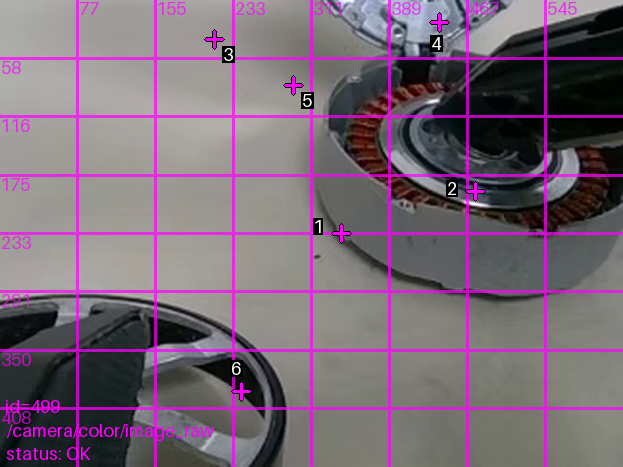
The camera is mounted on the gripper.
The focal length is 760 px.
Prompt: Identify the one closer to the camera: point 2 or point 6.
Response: Comparing point 2 and point 6, the smaller distance from the camera belongs to point 6.

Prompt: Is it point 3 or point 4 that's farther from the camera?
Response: As for point 3 and point 4, the farther away is point 3.

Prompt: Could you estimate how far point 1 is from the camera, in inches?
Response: From where the picture was taken, point 1 is about 8.5 inches away.

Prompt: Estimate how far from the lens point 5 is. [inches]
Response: In this image, the depth of point 5 is roughly 11.0 inches.

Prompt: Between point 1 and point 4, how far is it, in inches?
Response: Between point 4 and point 1, the distance is 3.3 inches.

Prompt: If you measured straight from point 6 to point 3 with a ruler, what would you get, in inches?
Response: distance from point 6 to point 3 is roughly 6.7 inches

